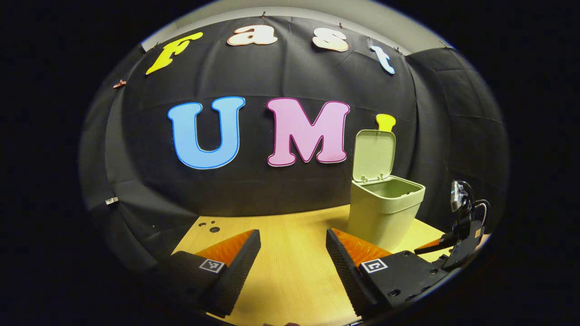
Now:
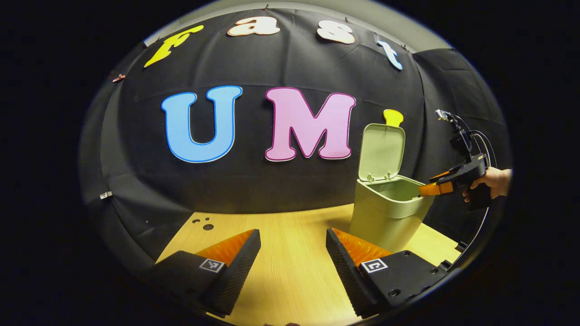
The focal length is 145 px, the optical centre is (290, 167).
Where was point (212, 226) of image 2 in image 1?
[218, 229]
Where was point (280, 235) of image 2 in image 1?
[282, 236]
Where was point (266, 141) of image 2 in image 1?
[268, 148]
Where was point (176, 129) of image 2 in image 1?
[184, 137]
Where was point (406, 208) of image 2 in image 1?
[396, 203]
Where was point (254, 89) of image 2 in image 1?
[256, 100]
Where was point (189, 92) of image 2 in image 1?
[194, 102]
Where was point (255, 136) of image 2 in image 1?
[257, 144]
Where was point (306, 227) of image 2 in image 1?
[306, 227]
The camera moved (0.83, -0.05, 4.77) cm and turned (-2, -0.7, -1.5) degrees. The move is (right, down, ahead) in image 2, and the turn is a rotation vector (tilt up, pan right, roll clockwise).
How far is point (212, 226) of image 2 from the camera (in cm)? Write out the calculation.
Same point in image 1: (218, 229)
Lens distortion: too large to triangulate
Depth by eye ≈ 54.9 cm
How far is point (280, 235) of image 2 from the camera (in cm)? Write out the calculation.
Same point in image 1: (282, 236)
Lens distortion: too large to triangulate
Depth by eye ≈ 52.3 cm
